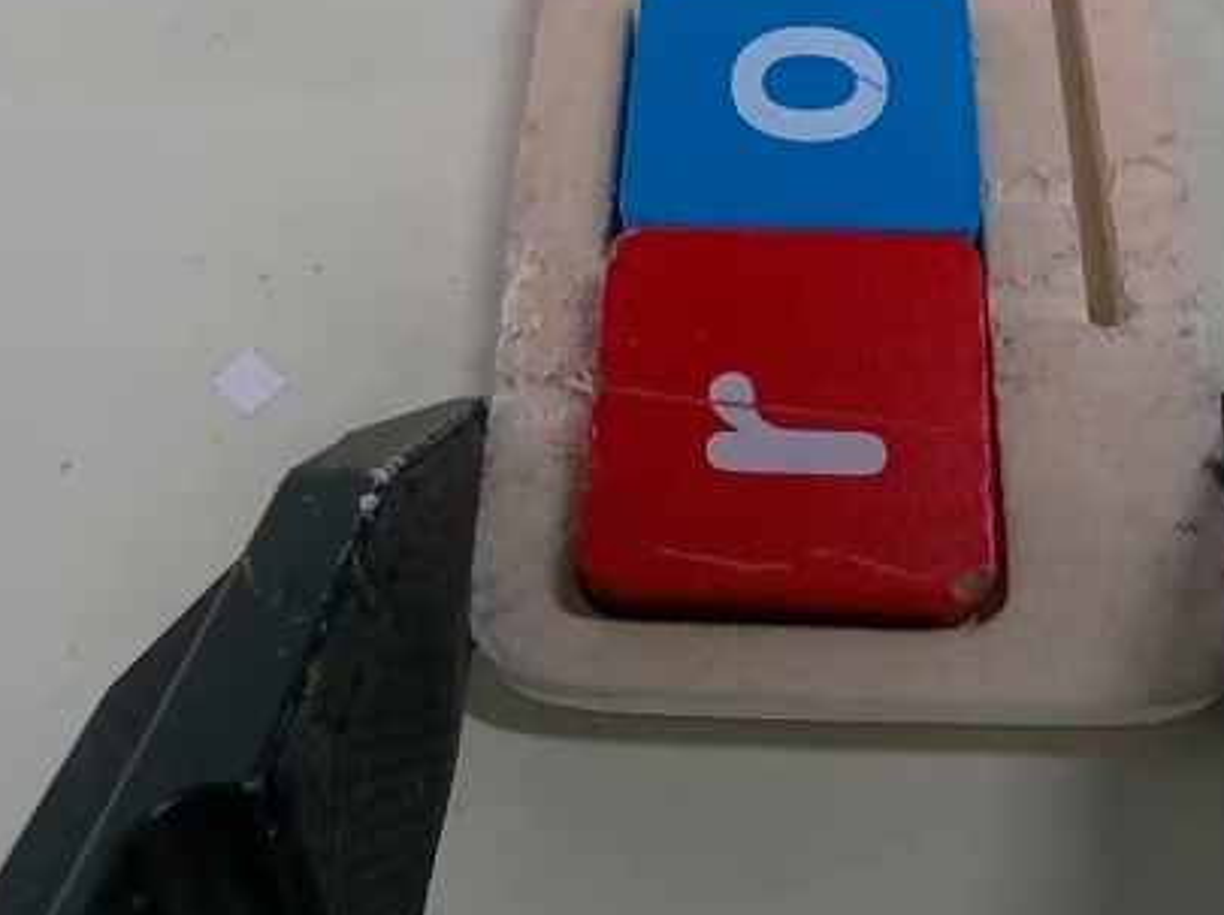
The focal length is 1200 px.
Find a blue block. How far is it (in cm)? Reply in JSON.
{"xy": [802, 92], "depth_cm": 11.0}
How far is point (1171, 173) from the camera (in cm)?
10.9
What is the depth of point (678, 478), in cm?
9.2
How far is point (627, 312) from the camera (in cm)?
9.8
